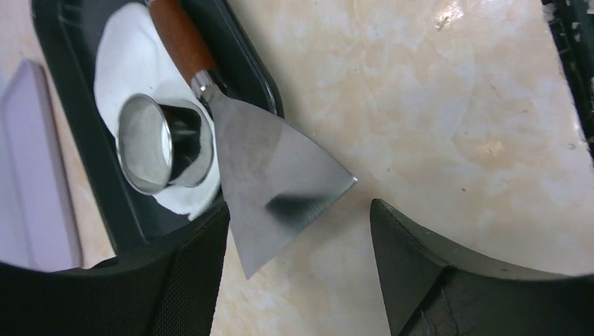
Question: A person stands in front of the camera, facing it. Which of their hands, left or right, is nearer to the brown wooden handle?
Options: right | left
Answer: right

Question: Measuring x from the photo's centre, increasing to the left, is the brown wooden handle's horizontal error positive or negative?
Options: positive | negative
Answer: positive

